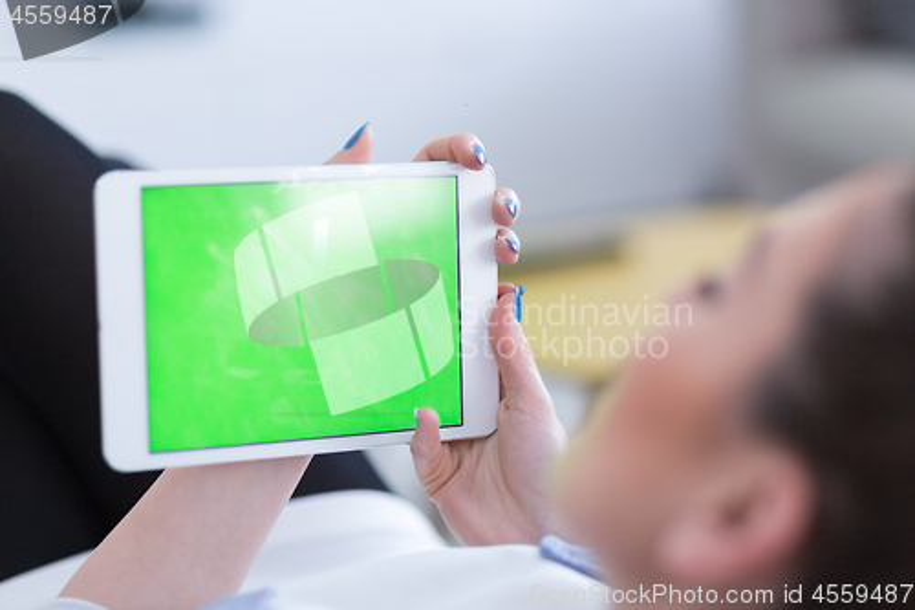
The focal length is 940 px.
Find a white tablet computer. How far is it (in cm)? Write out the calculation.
Position in the image: (293, 310)
Edge pixels: (99, 332), (495, 284)
Apparent size = sqrt((495 - 99)**2 + (332 - 284)**2) = 399 px
True size ~ 19.3 cm
Distance = focal length * true size / apparent size = 940 * 19.3 / 399 = 45.5 cm
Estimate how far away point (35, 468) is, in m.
0.56
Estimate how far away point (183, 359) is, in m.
0.45
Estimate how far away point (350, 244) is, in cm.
46.3
